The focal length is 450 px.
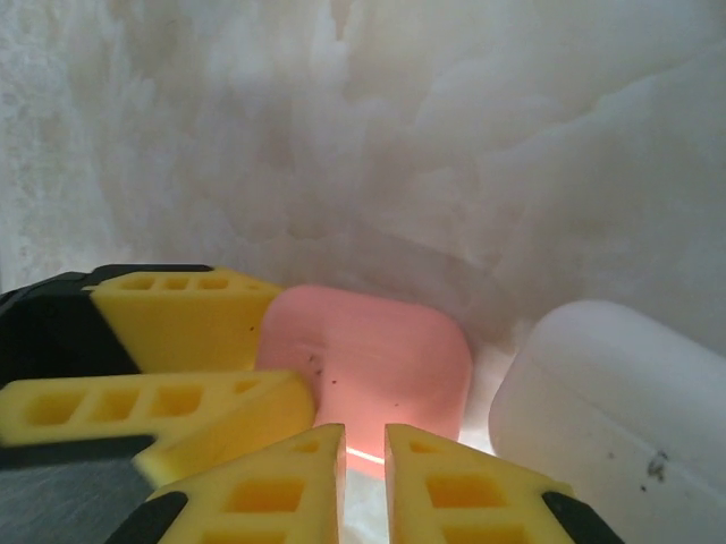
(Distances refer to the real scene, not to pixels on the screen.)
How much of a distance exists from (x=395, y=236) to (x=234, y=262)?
0.08m

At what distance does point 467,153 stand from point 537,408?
61mm

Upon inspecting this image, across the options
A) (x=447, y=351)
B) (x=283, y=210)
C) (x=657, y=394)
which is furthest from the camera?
(x=283, y=210)

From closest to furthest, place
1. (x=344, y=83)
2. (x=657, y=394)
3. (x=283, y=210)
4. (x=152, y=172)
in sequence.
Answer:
(x=657, y=394) < (x=344, y=83) < (x=283, y=210) < (x=152, y=172)

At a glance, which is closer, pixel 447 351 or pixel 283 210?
pixel 447 351

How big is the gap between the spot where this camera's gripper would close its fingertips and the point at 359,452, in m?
0.02

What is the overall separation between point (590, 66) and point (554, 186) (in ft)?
0.08

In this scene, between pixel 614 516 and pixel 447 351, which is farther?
pixel 447 351

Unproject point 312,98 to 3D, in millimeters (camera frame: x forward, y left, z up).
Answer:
(142, 16, 57)

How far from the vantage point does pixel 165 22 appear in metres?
0.20

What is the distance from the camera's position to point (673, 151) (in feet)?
0.27

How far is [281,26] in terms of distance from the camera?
0.15m

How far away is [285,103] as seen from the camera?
0.15 metres

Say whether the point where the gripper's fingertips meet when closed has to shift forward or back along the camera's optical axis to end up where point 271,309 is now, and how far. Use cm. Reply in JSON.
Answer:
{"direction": "forward", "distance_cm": 3.0}

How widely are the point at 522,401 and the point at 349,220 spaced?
7.4 cm

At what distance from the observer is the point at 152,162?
0.22 m

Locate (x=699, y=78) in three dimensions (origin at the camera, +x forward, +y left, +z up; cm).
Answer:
(7.9, -6.0, 3.5)

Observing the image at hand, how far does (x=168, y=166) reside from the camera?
0.685 ft

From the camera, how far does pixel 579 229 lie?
0.311 feet

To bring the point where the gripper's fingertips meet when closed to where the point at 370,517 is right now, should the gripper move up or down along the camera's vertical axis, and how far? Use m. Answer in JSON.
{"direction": "down", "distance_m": 0.045}

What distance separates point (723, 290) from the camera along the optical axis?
3.15 inches

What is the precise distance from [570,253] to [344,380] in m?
0.06

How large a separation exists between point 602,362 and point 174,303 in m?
0.12

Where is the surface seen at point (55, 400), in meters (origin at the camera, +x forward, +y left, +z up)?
(0.091, 0.064, -0.026)

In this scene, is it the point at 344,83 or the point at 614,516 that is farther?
the point at 344,83

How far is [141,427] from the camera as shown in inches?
3.31

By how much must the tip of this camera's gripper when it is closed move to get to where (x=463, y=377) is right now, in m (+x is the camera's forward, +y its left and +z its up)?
(0.015, -0.024, 0.011)
